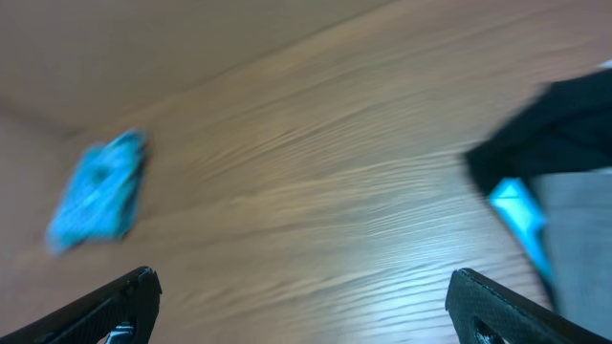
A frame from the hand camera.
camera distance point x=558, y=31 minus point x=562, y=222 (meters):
0.134
